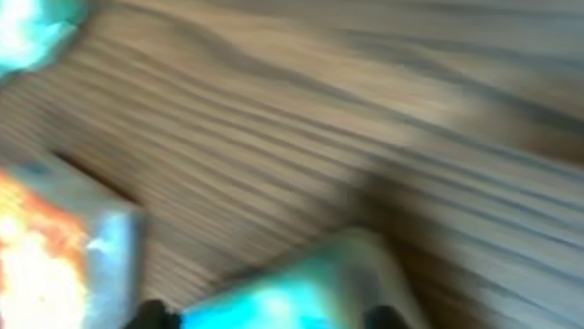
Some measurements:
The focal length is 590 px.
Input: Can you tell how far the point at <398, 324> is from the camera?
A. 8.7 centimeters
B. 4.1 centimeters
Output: A
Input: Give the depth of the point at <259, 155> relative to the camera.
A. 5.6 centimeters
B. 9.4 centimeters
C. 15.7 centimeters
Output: C
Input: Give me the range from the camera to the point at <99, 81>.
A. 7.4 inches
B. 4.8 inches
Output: A
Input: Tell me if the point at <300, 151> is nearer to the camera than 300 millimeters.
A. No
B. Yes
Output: B
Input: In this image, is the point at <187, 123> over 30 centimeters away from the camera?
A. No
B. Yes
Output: A
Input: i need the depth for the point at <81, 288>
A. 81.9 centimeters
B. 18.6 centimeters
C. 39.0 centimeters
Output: B
